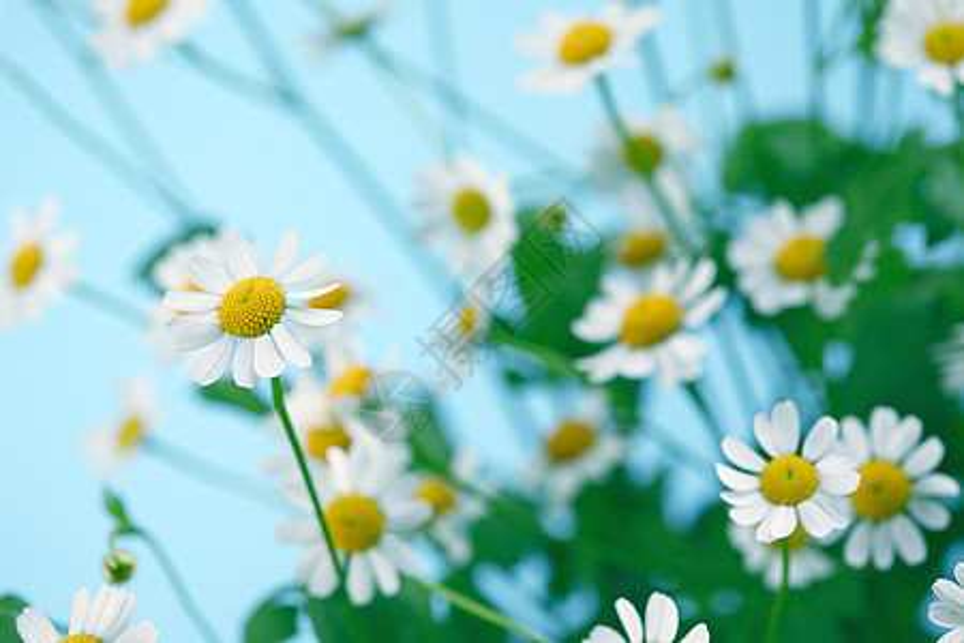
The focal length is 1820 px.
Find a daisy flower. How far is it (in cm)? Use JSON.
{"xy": [247, 313], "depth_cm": 20.9}
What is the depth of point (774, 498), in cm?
20.7
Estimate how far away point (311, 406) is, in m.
0.271
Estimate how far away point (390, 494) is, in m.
0.245
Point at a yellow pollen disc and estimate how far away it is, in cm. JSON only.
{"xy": [251, 307], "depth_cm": 20.9}
